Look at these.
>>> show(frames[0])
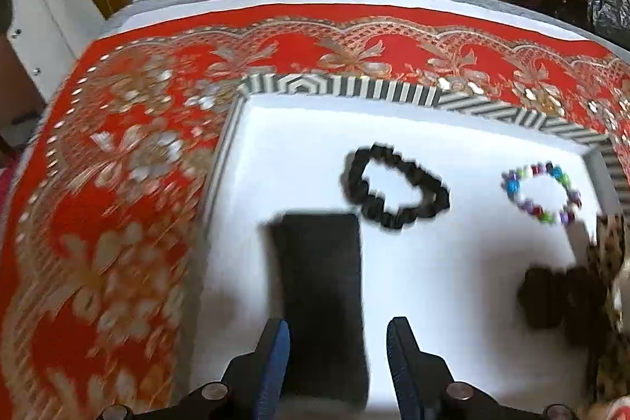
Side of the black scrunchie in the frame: right.
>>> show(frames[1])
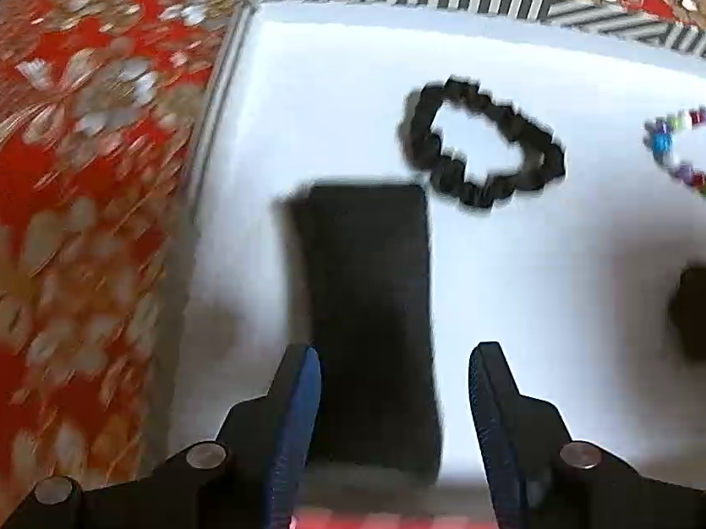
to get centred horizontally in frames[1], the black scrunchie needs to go left.
